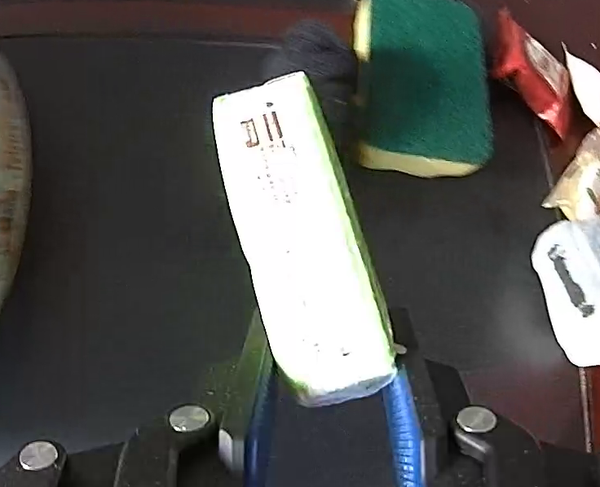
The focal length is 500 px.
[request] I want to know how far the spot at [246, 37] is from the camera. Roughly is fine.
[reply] Roughly 29 centimetres from the viewpoint.
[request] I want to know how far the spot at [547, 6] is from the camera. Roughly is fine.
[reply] Roughly 36 centimetres from the viewpoint.
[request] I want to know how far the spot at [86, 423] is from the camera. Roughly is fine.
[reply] Roughly 22 centimetres from the viewpoint.
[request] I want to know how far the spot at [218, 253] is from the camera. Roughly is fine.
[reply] Roughly 25 centimetres from the viewpoint.
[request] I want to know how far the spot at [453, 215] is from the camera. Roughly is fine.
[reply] Roughly 28 centimetres from the viewpoint.
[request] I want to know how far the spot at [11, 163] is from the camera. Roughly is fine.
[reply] Roughly 19 centimetres from the viewpoint.
